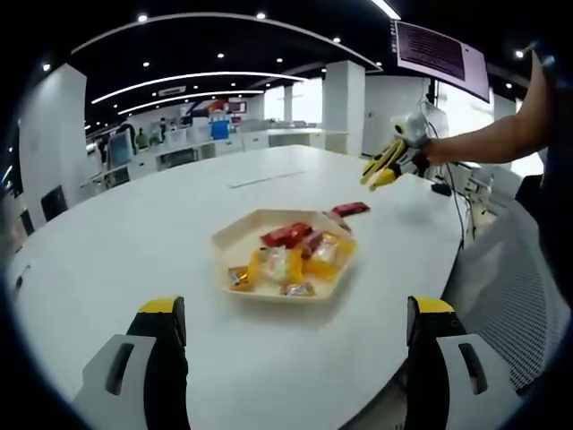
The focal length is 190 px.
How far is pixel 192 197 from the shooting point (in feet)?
1.658

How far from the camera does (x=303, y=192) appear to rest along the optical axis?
0.527 meters

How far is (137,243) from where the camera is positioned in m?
0.299

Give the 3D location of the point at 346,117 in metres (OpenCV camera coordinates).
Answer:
(1.210, -2.317, 3.829)

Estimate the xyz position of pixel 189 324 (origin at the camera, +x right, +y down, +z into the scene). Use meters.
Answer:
(-0.123, 0.126, 0.172)

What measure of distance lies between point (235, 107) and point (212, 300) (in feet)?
18.401

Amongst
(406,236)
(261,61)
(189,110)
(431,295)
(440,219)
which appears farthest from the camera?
(189,110)

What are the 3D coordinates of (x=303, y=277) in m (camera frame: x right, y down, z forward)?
(0.012, 0.077, 0.238)

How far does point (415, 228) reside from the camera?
1.166 ft

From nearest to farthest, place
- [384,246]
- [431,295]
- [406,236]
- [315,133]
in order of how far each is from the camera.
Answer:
[431,295] < [384,246] < [406,236] < [315,133]

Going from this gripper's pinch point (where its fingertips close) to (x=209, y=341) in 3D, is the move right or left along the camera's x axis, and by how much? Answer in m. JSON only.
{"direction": "left", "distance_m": 0.089}

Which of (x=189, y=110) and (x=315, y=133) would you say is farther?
(x=189, y=110)

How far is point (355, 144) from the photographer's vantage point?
4240 millimetres

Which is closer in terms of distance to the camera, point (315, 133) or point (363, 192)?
point (363, 192)

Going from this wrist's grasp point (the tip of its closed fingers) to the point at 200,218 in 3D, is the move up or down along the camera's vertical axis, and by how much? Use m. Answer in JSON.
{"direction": "up", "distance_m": 0.050}

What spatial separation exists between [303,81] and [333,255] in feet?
21.891

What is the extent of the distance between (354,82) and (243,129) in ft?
9.429

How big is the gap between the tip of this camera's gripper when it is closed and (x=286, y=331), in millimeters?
90

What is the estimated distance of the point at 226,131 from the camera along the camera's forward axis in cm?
228.2

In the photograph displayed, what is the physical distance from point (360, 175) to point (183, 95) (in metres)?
7.042

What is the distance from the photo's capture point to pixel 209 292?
0.723 ft

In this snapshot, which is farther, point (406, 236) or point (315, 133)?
point (315, 133)

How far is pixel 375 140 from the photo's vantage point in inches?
179.69

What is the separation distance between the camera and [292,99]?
563.3 centimetres

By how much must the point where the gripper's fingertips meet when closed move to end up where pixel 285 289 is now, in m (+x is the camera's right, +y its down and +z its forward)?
(-0.008, 0.037, 0.094)

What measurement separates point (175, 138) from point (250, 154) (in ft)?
5.076

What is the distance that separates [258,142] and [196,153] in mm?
1379
